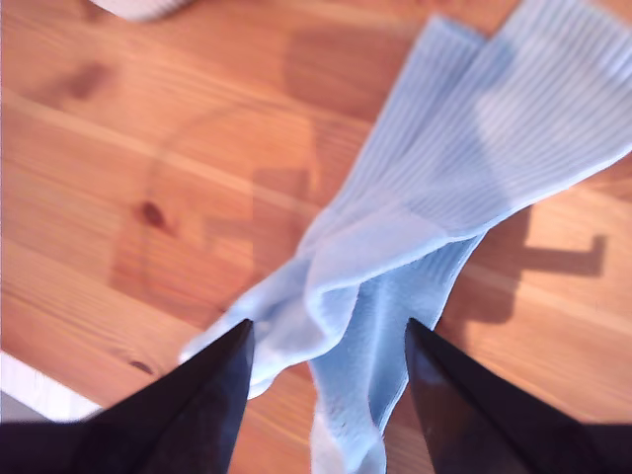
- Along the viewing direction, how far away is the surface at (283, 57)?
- 21.3 centimetres.
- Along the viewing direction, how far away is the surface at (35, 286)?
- 29.1 centimetres.
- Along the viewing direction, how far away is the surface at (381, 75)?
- 20.0 centimetres.
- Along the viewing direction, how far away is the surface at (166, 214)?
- 24.9 centimetres.
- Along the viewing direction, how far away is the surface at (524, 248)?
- 19.3 centimetres.
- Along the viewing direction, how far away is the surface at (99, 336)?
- 28.2 centimetres.
